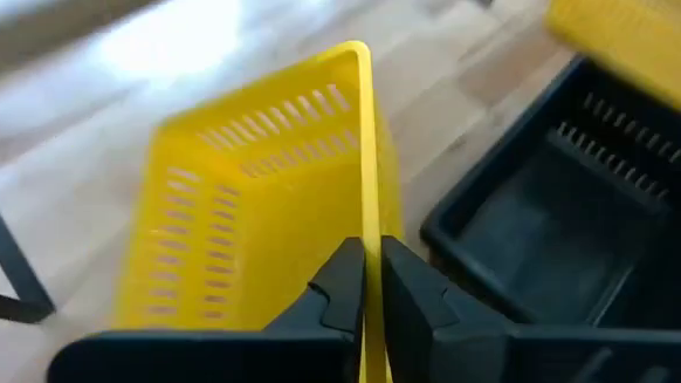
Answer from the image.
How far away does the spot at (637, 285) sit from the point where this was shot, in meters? ~0.217 meters
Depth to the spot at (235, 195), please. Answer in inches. ~8.1 inches
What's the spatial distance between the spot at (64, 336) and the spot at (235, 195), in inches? ~4.6 inches
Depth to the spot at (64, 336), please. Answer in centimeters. ~19.7 centimeters
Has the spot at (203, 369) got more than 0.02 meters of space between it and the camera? yes
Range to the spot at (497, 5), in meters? ~0.338 meters
